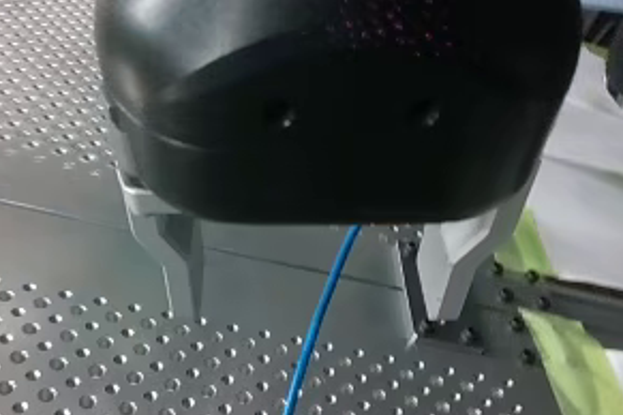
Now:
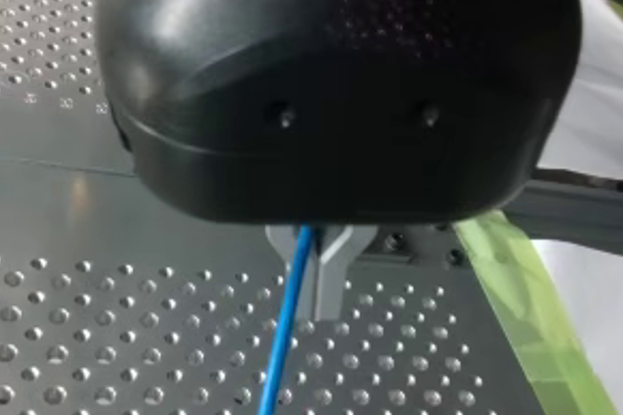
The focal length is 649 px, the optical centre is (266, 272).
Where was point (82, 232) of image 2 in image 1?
[204, 295]
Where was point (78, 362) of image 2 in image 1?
[188, 393]
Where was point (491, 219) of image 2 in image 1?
[567, 327]
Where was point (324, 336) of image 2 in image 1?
[393, 405]
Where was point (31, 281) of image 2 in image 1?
[160, 327]
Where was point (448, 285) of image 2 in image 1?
[518, 379]
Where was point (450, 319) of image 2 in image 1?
[516, 409]
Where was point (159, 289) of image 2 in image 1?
[259, 347]
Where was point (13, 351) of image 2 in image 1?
[141, 378]
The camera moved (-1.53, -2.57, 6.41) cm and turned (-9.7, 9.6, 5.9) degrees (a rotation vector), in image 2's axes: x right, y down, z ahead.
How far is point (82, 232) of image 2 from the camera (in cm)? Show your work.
Match in image 1: (204, 295)
Lens distortion: small
Corrected for the turn = (204, 295) rotated by (9.7, -9.6, -5.9) degrees = (87, 196)
Disparity in y = 196 - 232 = -36 px
Pixels from centre = 196 - 272 = -76 px
Depth = (focal length × move down - pixels from centre × move ahead) / disparity = (649 × (-2.57) - (-76) × 6.41) / (-36) = (-1667.93 - (-487.16)) / (-36) = -1180.77 / (-36) = 32.8 cm
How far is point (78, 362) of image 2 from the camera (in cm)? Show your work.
Match in image 1: (188, 393)
Lens distortion: small
Corrected for the turn = (188, 393) rotated by (9.7, -9.6, -5.9) degrees = (84, 297)
Disparity in y = 297 - 362 = -65 px
Pixels from centre = 297 - 272 = 25 px
Depth = (focal length × move down - pixels from centre × move ahead) / disparity = (649 × (-2.57) - 25 × 6.41) / (-65) = (-1667.93 - 160.25) / (-65) = -1828.18 / (-65) = 28.1 cm
